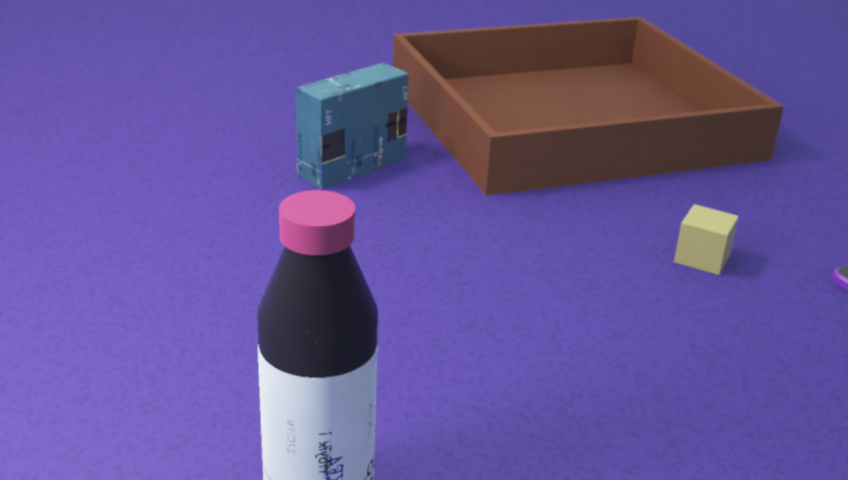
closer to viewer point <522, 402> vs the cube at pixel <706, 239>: Point <522, 402>.
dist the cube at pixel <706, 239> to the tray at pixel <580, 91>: 31 centimeters.
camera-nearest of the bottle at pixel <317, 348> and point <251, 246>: The bottle at pixel <317, 348>.
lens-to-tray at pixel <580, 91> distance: 97 centimeters.
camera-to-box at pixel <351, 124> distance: 78 centimeters.
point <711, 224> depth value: 70 centimeters.
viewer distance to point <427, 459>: 53 centimeters.
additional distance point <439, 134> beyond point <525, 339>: 24 centimeters.
